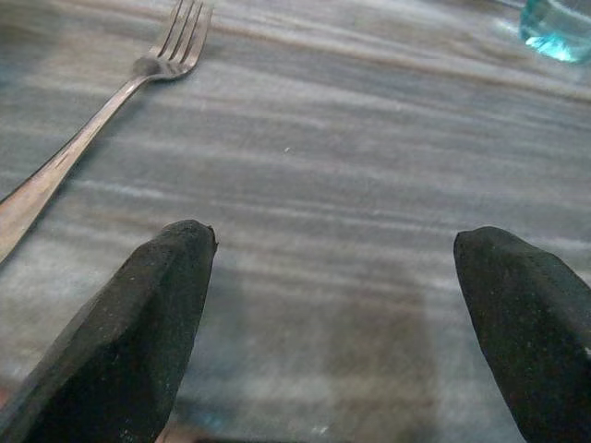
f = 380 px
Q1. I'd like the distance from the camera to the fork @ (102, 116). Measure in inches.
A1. It's 5.4 in away.

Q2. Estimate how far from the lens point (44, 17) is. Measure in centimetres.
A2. Depth: 17.9 cm.

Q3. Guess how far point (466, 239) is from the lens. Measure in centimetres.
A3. I'd say 9.6 cm.

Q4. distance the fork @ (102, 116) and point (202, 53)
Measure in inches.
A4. That's roughly 2.7 in.

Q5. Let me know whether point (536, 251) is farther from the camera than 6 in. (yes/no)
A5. No.

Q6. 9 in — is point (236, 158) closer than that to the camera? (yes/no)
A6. Yes.

